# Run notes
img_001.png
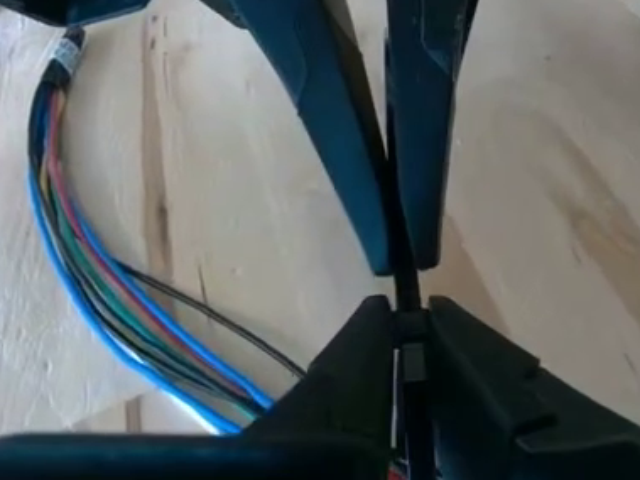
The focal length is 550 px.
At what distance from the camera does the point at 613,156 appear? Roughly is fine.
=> 15 centimetres
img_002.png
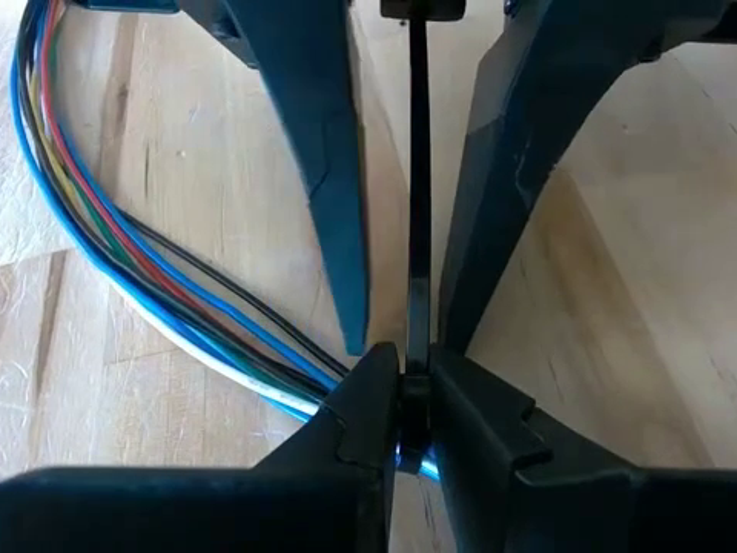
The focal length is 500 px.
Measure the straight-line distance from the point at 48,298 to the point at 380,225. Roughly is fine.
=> 10 centimetres
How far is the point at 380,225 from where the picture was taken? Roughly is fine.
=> 14 centimetres
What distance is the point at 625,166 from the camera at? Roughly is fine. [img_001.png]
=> 15 centimetres
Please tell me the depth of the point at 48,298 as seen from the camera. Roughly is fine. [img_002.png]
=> 14 centimetres
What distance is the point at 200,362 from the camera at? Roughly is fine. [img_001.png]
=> 17 centimetres
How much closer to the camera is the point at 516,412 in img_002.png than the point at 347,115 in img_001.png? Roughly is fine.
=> 3 centimetres
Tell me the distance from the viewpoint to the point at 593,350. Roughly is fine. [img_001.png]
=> 13 centimetres
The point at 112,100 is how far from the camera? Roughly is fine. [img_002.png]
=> 18 centimetres
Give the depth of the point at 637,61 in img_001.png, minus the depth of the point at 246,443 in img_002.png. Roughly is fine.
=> 5 centimetres
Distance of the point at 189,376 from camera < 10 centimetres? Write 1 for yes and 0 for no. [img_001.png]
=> 0
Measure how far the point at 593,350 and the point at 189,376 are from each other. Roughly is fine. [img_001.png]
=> 11 centimetres
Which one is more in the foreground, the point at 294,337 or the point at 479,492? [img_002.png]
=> The point at 479,492
